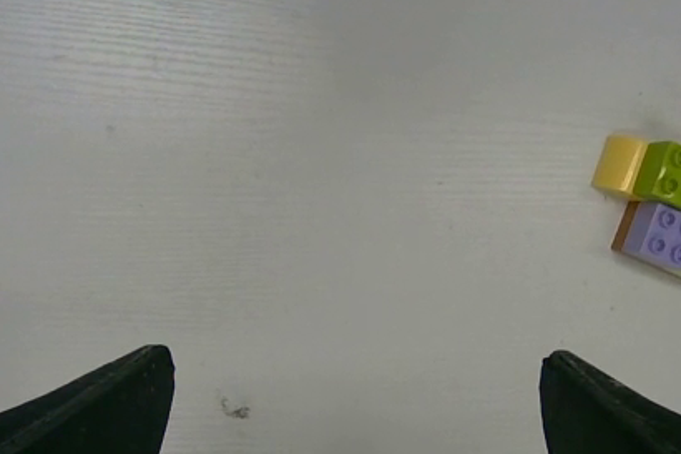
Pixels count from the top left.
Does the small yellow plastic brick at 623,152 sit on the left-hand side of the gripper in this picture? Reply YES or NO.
NO
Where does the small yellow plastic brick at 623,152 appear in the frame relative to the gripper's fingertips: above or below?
above
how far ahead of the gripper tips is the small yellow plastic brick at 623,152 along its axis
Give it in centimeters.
21.9
